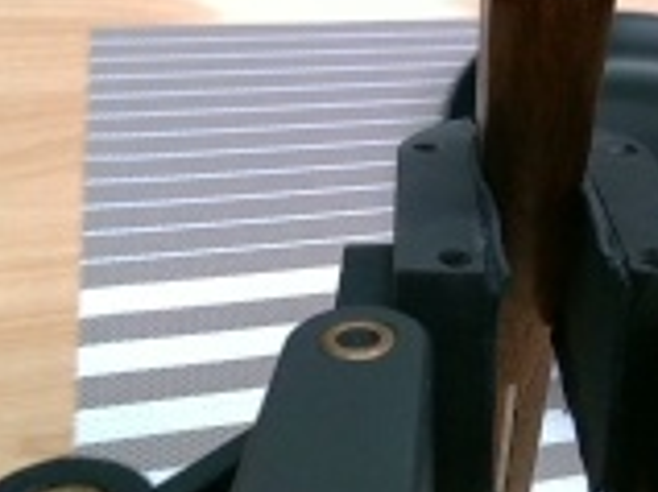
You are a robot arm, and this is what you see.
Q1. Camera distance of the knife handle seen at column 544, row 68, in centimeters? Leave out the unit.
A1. 8.0

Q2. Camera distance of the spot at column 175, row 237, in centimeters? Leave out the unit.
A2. 32.5

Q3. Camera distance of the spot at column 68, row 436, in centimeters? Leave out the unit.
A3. 27.1

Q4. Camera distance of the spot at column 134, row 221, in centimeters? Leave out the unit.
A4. 32.9

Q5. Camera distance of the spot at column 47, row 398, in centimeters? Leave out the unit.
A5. 27.9

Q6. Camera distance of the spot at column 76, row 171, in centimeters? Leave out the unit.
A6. 34.5

